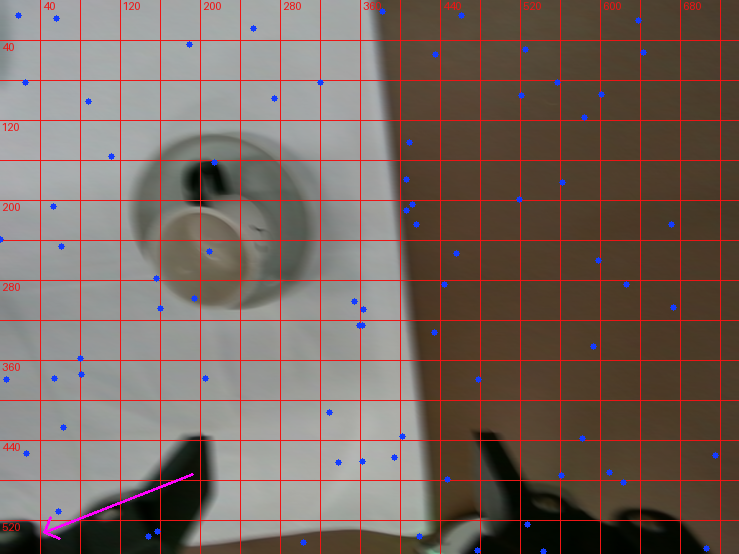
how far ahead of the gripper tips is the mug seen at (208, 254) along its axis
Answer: ~32.1cm
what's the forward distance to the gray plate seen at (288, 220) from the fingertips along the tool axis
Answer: ~30.5cm
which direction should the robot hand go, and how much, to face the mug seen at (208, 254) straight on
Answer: Left: 16.1cm, then up: 4.9cm
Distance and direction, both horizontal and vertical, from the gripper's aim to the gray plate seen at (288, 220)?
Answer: Left: 7.1cm, then up: 8.5cm
